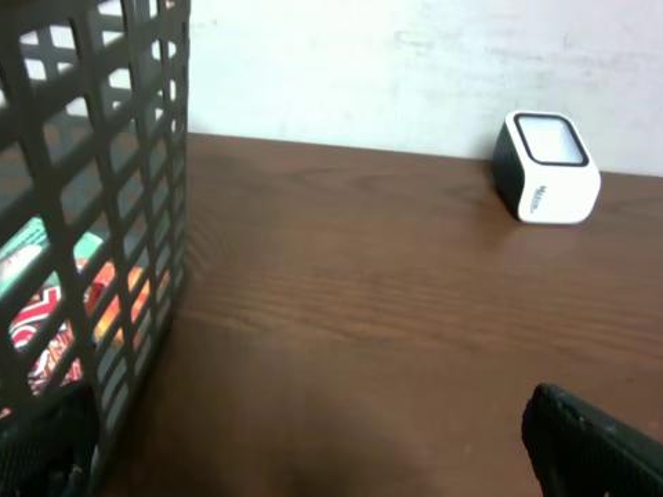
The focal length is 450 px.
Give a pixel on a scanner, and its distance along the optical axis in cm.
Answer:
(547, 169), 49.1 cm

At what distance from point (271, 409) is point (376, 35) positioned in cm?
45.2

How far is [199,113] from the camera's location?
611 mm

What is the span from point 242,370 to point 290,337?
0.05 meters

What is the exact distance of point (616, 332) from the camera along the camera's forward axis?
0.40m

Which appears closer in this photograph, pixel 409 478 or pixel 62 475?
pixel 62 475

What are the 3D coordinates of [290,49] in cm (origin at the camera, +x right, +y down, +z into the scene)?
(-5.2, -24.9, 55.7)

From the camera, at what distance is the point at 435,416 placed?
31.4 cm

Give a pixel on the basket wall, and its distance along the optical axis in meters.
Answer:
[69,166], 0.141 meters

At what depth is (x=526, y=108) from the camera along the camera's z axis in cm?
59.5

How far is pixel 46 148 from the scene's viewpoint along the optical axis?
12.7 cm

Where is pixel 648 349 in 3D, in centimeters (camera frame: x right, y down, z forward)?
(26.3, 8.5, 38.4)

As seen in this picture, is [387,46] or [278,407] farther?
[387,46]

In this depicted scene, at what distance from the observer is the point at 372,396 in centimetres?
32.1

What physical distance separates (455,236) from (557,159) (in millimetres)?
150

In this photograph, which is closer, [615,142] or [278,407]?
[278,407]

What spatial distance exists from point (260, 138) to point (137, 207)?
44.8 centimetres

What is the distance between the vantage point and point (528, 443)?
0.10 meters

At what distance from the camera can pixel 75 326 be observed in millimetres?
164
